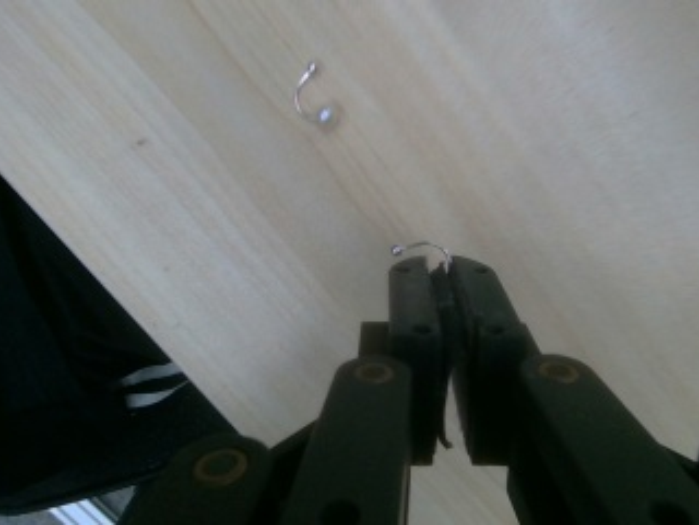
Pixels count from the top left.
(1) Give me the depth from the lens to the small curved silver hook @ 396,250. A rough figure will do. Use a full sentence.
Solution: Relative to the camera, the small curved silver hook @ 396,250 sits at a depth of 12 cm.
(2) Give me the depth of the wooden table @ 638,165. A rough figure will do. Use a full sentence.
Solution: Relative to the camera, the wooden table @ 638,165 sits at a depth of 11 cm.
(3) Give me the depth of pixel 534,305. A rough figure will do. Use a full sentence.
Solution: Relative to the camera, pixel 534,305 sits at a depth of 12 cm.
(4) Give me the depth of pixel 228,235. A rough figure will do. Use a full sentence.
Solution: Relative to the camera, pixel 228,235 sits at a depth of 13 cm.
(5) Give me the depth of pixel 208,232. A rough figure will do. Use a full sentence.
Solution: Relative to the camera, pixel 208,232 sits at a depth of 13 cm.
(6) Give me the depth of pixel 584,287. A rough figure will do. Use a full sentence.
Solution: Relative to the camera, pixel 584,287 sits at a depth of 12 cm.
